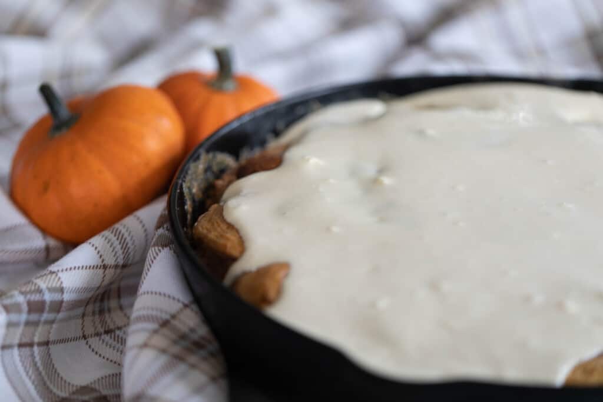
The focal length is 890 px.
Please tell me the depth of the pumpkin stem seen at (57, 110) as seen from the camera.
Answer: 39.5 cm from the camera.
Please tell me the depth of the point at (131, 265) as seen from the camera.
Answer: 35.4 cm from the camera.
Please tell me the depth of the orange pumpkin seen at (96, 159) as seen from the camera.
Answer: 38.5 cm from the camera.
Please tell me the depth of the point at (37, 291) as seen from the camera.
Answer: 32.5 cm from the camera.
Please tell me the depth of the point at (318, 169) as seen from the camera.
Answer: 35.2 cm from the camera.
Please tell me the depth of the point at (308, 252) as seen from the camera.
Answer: 30.7 cm from the camera.
